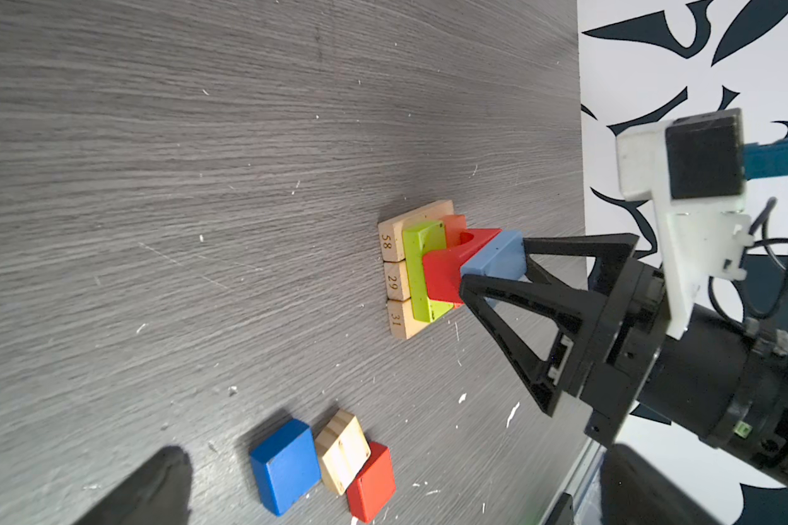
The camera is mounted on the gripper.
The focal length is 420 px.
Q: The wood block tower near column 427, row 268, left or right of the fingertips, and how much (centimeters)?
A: right by 2.7 centimeters
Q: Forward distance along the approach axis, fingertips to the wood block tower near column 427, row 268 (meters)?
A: around 0.171 meters
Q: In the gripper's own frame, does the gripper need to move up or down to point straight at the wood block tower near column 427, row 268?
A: down
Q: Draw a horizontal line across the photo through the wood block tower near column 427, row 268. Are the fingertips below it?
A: yes
